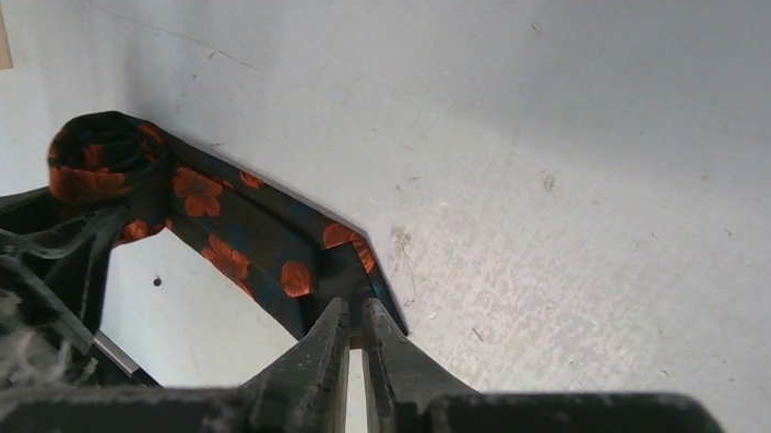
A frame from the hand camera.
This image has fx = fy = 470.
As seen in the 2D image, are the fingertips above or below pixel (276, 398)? The fingertips appear above pixel (276, 398) in the 2D image.
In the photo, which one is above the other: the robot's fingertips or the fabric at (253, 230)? The fabric at (253, 230) appears above the robot's fingertips in the photo.
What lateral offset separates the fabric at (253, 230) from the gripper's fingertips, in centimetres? It comes to 5.5 centimetres left.
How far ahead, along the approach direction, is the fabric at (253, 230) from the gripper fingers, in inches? About 3.6 inches.
